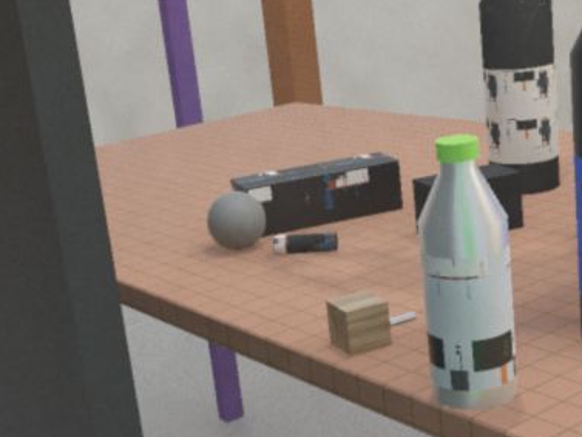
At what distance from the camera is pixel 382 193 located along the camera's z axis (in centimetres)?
135.4

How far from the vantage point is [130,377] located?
44.4 cm

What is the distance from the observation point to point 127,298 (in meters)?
1.21

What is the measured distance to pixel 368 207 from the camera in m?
1.35

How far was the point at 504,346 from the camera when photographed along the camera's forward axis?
2.600 feet

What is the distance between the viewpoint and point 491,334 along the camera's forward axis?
0.78 m

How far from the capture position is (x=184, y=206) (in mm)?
1514
